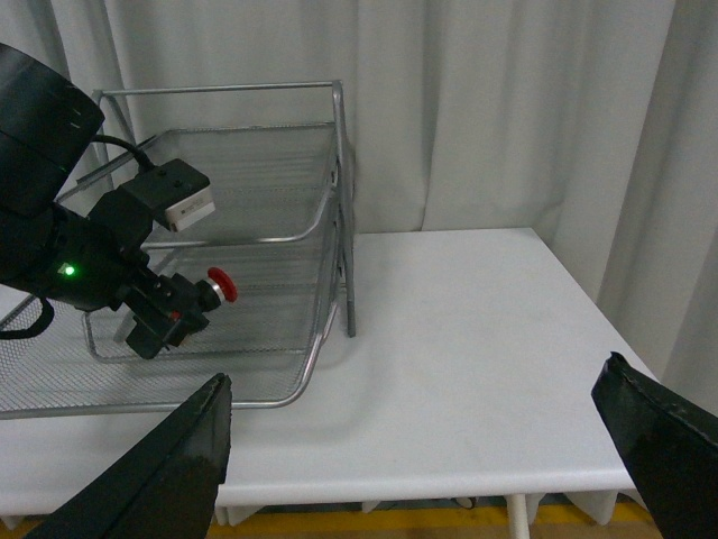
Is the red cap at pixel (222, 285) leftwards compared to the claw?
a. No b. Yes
b. Yes
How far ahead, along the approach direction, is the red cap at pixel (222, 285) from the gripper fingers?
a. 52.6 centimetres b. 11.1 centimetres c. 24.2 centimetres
c. 24.2 centimetres
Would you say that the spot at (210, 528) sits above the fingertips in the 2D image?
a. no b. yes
a. no
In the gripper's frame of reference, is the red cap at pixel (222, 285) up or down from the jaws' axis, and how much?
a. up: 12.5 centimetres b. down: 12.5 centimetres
b. down: 12.5 centimetres
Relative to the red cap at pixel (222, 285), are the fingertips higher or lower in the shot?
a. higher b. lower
b. lower
